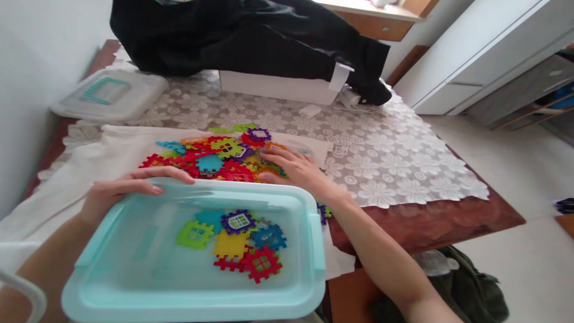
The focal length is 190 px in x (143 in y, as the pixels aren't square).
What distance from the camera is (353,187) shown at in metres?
0.438

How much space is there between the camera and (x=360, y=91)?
581mm

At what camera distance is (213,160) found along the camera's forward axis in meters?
0.359

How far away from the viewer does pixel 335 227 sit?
0.364 meters

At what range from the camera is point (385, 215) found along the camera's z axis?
0.410 meters

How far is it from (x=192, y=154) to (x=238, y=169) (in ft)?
0.307

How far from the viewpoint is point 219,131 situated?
1.391 ft

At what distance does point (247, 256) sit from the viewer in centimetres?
27.8

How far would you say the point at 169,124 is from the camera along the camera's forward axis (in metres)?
0.443

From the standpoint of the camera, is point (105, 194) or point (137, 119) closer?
point (105, 194)

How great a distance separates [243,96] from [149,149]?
337 mm

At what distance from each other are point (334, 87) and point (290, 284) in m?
0.555

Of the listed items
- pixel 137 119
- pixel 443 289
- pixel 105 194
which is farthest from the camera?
pixel 443 289

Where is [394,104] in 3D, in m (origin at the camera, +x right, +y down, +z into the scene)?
(0.392, -0.274, 0.736)

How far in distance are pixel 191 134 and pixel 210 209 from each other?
0.219 meters

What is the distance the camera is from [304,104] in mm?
611

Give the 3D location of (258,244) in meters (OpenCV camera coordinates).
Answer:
(-0.047, 0.182, 0.298)

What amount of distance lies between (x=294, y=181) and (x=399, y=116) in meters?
0.570

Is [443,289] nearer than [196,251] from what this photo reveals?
No

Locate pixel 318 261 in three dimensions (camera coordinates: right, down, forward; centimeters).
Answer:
(3.5, 15.0, 20.4)

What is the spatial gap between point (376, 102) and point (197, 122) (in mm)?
570

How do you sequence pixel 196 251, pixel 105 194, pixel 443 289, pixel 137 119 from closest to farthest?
pixel 105 194
pixel 196 251
pixel 137 119
pixel 443 289

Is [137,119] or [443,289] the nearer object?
[137,119]
